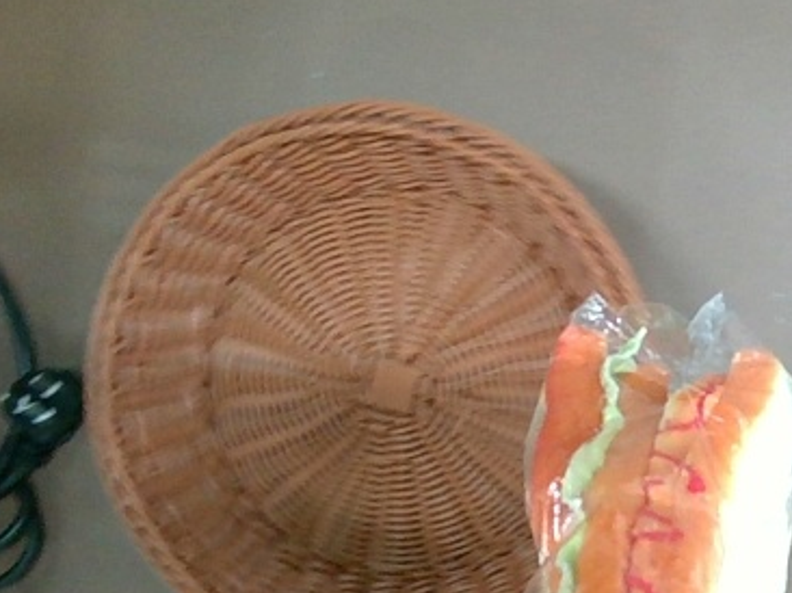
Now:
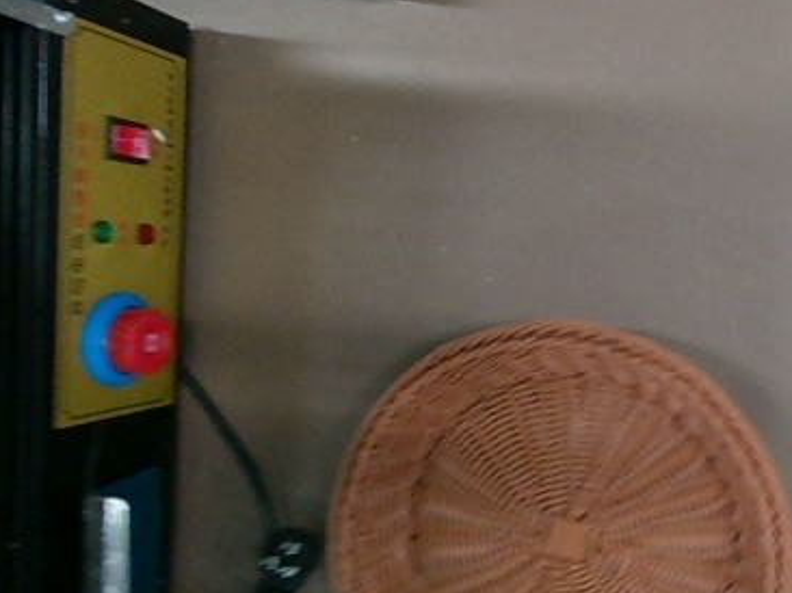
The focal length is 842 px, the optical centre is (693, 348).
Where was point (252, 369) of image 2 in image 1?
[15, 170]
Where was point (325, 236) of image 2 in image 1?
[117, 12]
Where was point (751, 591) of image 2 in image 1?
hidden
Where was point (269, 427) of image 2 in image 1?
[34, 244]
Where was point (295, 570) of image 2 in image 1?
[50, 414]
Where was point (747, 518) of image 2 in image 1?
hidden
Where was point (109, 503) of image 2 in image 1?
out of view
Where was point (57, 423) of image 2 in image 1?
out of view
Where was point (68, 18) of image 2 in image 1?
out of view
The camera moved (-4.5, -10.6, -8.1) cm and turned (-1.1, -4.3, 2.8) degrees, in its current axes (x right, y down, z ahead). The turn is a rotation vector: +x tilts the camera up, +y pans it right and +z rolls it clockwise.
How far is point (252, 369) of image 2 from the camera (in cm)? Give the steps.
Match in image 1: (15, 170)
Lens distortion: small
With the camera's turn undone = (15, 170) rotated by (1.1, 4.3, -2.8) degrees = (103, 194)
Disparity in y = 194 - 369 = -175 px
Pixels from centre = 194 - 348 = -154 px
Depth = (focal length * move down - pixels from centre * move ahead) / disparity = (842 * (-10.6) - (-154) * (-8.1)) / (-175) = (-8925.2 - 1247.4) / (-175) = -10172.6 / (-175) = 58.1 cm
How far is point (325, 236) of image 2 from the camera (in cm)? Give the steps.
Match in image 1: (117, 12)
Lens distortion: small
With the camera's turn undone = (117, 12) rotated by (1.1, 4.3, -2.8) degrees = (186, 35)
Disparity in y = 35 - 236 = -201 px
Pixels from centre = 35 - 348 = -313 px
Depth = (focal length * move down - pixels from centre * move ahead) / disparity = (842 * (-10.6) - (-313) * (-8.1)) / (-201) = (-8925.2 - 2535.3) / (-201) = -11460.5 / (-201) = 57.0 cm
